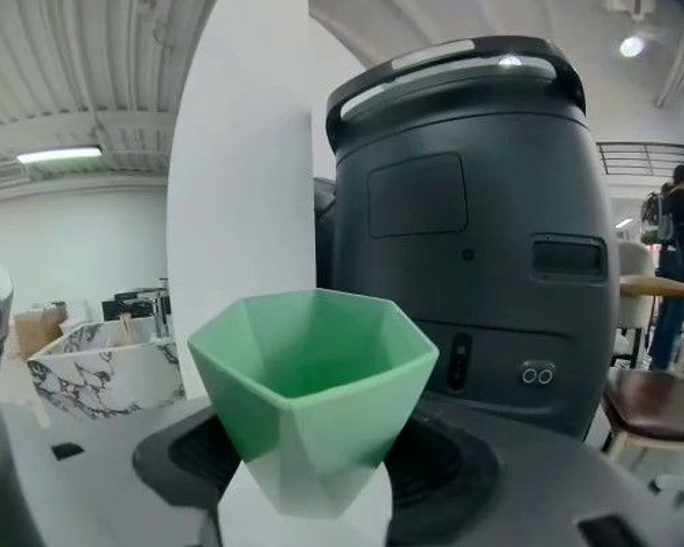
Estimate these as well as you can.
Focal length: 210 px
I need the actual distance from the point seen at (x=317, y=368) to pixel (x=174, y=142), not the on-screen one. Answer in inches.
Roughly 12.8 inches.

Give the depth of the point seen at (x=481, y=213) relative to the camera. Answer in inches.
Roughly 10.2 inches.

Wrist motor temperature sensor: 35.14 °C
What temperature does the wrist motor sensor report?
35.14 °C

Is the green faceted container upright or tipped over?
Upright

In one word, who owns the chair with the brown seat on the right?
Unknown

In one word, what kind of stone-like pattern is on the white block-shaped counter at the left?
Marbled

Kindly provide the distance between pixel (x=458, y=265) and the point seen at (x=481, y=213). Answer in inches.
Roughly 3.1 inches.

